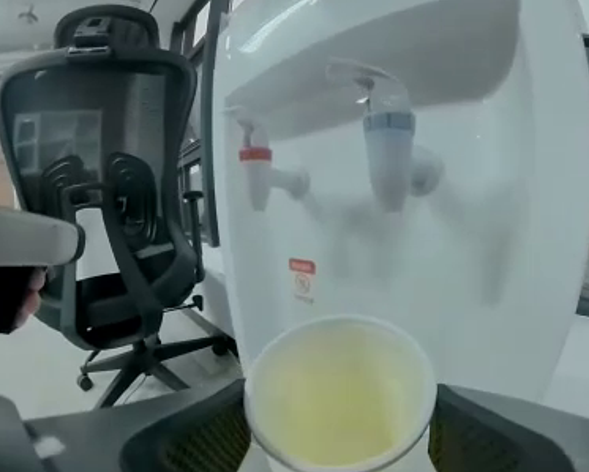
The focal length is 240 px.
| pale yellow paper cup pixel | (340, 404) |
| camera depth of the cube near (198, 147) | Can't see any cube. |
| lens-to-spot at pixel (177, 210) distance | 25.5 inches. |
